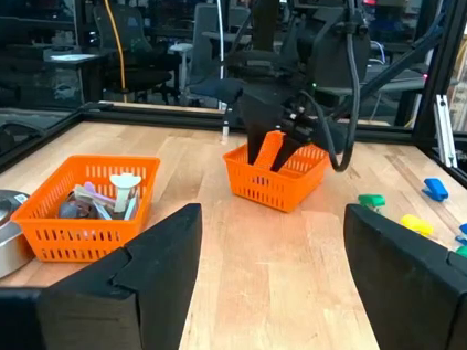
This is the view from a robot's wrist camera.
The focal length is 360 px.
- Tell me which way, left or right, the TCP should go for the small orange basket seen at (66,240).
- Left.
- Going 40 centimetres along the direction the fingers point: short of the small orange basket seen at (66,240) still? (yes/no)
- No.
- Which direction, up or down in its own view, must the hand go to point right at the small orange basket seen at (66,240)?
- Down.
